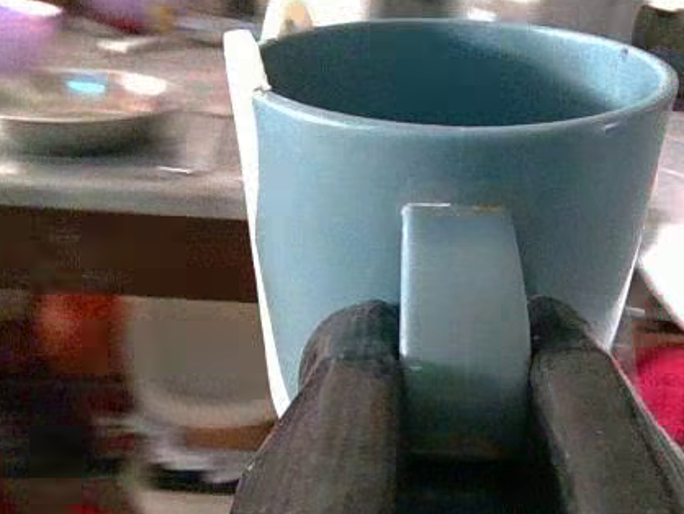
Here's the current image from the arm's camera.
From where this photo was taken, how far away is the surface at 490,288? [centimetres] 7.6 cm or so.
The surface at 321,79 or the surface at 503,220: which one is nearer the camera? The closer one is the surface at 503,220.
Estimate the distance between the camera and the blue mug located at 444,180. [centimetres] 8.5 cm.
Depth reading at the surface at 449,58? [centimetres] Close to 15.5 cm.
